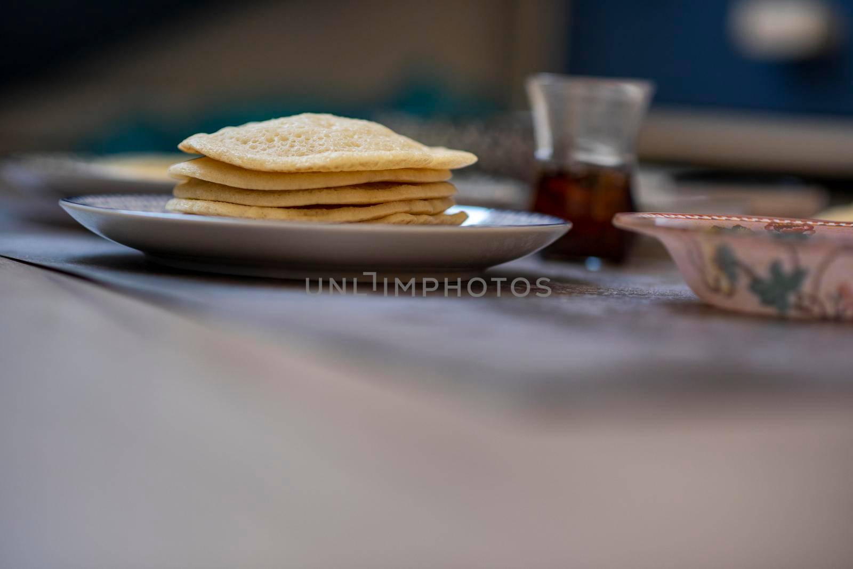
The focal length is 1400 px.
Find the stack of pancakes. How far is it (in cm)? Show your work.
Position in the image: (316, 172)
Opposite edges: (170, 167), (473, 162)
Apparent span = sqrt((473 - 170)**2 + (167 - 162)**2) = 303 px
Actual span ~ 12.3 cm
Depth = focal length * actual span / apparent span = 1400 * 12.3 / 303 = 56.8 cm
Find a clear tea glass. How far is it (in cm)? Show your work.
Position in the image: (586, 156)
Opposite edges: (584, 76), (588, 255)
Apparent span = sqrt((588 - 584)**2 + (255 - 76)**2) = 179 px
Actual span ~ 9.3 cm
Depth = focal length * actual span / apparent span = 1400 * 9.3 / 179 = 72.7 cm
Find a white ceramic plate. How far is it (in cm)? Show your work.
Position in the image: (312, 242)
Opposite edges: (59, 204), (561, 235)
Apparent span = sqrt((561 - 59)**2 + (235 - 204)**2) = 503 px
Actual span ~ 19.4 cm
Depth = focal length * actual span / apparent span = 1400 * 19.4 / 503 = 54.0 cm
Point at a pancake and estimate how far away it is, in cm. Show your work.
Position in the image: (322, 146)
Opposite edges: (183, 140), (475, 156)
Apparent span = sqrt((475 - 183)**2 + (156 - 140)**2) = 292 px
Actual span ~ 11.9 cm
Depth = focal length * actual span / apparent span = 1400 * 11.9 / 292 = 57.1 cm
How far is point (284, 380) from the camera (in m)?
0.445
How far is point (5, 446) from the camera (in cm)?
58.5
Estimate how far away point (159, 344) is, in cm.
48.4
